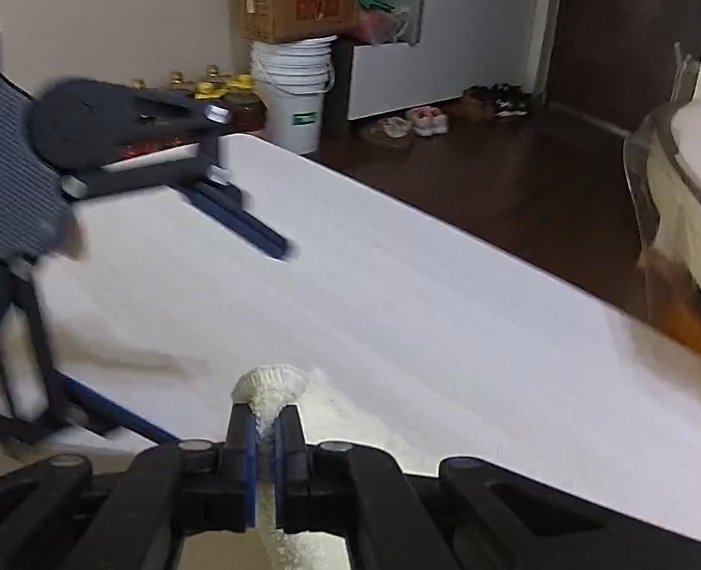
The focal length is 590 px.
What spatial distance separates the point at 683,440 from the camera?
0.288m

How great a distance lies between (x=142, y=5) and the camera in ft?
5.186

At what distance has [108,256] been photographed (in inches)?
14.58

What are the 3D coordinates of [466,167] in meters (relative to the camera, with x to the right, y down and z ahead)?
(0.451, -0.443, 2.198)

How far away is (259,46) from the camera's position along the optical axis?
1826 millimetres

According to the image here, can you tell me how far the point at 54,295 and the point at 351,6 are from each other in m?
1.897

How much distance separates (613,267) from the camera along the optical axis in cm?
172.1

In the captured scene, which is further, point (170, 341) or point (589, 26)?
point (589, 26)

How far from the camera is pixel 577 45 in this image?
282.9 cm

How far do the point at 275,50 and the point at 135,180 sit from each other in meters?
1.757

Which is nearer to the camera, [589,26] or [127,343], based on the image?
[127,343]

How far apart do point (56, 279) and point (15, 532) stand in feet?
1.045

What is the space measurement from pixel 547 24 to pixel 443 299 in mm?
2982

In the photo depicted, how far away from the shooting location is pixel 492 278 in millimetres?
408

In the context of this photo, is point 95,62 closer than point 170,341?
No

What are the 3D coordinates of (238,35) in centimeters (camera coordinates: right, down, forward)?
(-36.9, -87.3, 189.9)

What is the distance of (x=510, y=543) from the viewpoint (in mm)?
65
